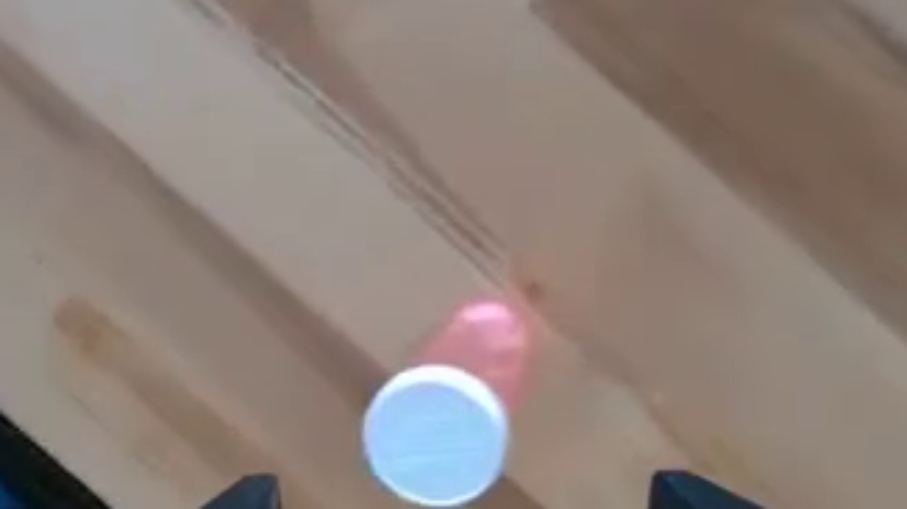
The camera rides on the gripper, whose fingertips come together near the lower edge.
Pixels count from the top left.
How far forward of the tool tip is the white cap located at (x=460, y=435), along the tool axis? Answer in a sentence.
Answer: The gripper's remaining advance to be level with the white cap located at (x=460, y=435) is 0.045 metres.
